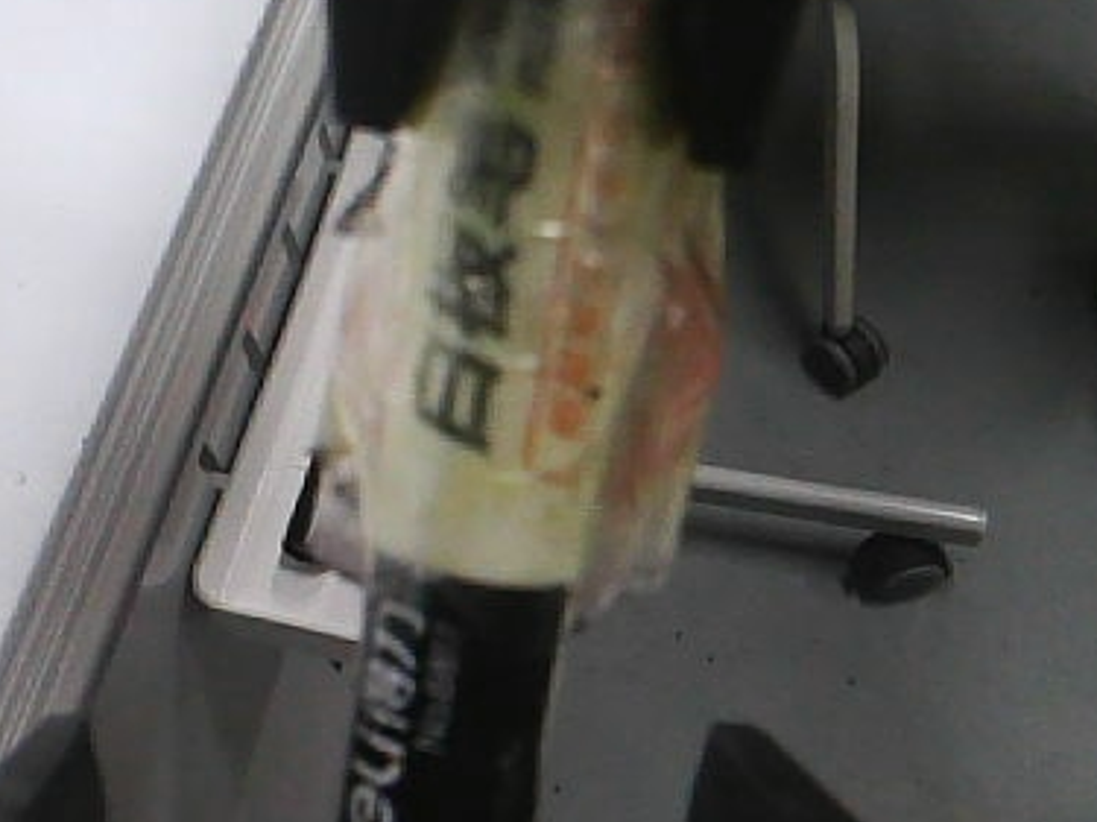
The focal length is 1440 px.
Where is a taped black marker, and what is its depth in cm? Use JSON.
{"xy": [454, 653], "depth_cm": 9.5}
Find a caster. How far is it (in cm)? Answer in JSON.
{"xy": [843, 361], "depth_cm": 113.0}
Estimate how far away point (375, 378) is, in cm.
9.6
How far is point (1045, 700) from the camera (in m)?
1.026
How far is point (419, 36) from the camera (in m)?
0.086
